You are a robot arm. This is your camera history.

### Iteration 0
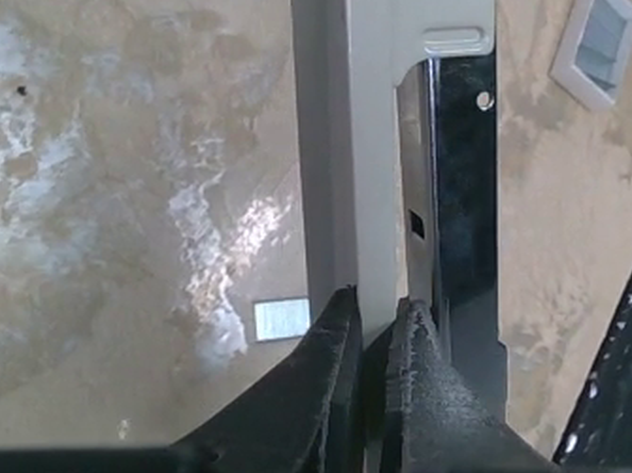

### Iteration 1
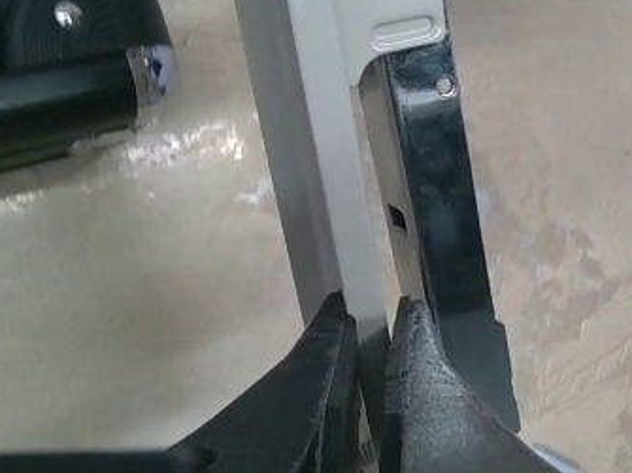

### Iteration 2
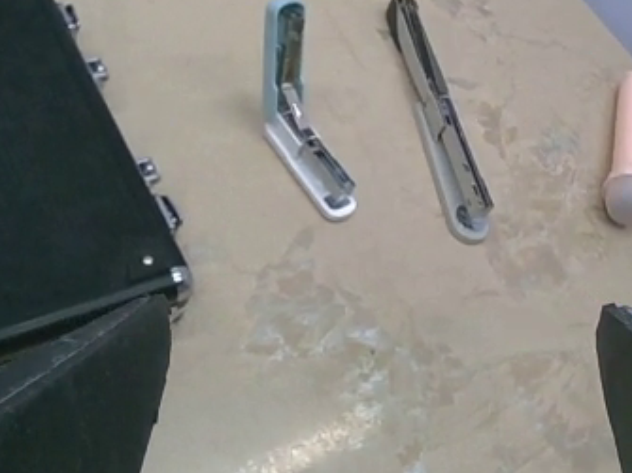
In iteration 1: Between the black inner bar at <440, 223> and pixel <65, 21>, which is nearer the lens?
the black inner bar at <440, 223>

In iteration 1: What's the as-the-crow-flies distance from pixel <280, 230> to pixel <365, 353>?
146mm

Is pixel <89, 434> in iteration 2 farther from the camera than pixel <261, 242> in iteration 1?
no

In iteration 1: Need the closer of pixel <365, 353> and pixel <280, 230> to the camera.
pixel <365, 353>

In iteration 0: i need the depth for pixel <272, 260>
237mm

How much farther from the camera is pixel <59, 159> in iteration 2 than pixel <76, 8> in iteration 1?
307mm

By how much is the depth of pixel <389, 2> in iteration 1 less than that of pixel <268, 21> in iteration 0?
130mm

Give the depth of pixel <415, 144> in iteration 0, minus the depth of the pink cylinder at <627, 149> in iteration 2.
-575mm

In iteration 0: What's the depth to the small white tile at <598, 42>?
304mm

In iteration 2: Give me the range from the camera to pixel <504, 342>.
572mm

